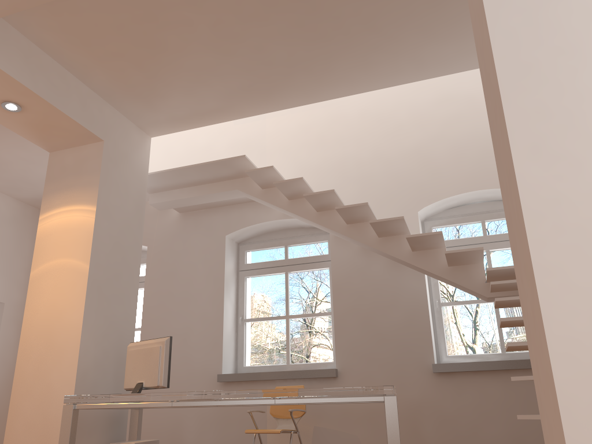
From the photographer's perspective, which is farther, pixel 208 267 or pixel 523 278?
pixel 208 267

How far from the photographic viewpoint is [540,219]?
131cm

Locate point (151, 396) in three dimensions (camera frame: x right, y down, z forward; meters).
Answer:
(-0.96, 1.17, 3.42)

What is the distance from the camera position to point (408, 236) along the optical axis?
4322 mm

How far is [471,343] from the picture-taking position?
6.88 m

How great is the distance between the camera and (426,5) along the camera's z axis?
3.77 m

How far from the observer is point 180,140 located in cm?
694

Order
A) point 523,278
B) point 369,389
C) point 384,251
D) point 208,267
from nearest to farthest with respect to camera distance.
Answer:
1. point 523,278
2. point 369,389
3. point 384,251
4. point 208,267

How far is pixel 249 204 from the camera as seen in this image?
6252mm

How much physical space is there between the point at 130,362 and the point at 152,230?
2.81 meters

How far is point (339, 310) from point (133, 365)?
2.27 m

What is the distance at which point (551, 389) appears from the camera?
4.11 ft

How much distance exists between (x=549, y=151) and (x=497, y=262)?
6178 millimetres

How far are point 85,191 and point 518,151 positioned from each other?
13.4ft

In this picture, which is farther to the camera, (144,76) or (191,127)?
(191,127)

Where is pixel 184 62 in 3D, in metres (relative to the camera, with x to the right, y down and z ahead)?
(-0.94, -1.34, 4.32)

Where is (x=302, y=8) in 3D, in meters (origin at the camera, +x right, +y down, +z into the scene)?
(0.04, -1.57, 3.77)

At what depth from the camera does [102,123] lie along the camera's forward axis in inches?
186

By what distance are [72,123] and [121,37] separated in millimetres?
917

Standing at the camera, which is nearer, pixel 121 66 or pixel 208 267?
pixel 121 66

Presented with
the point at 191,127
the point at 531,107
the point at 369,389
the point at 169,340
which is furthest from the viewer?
the point at 191,127

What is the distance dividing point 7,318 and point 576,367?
7.00 meters

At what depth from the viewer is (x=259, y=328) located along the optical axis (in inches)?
313
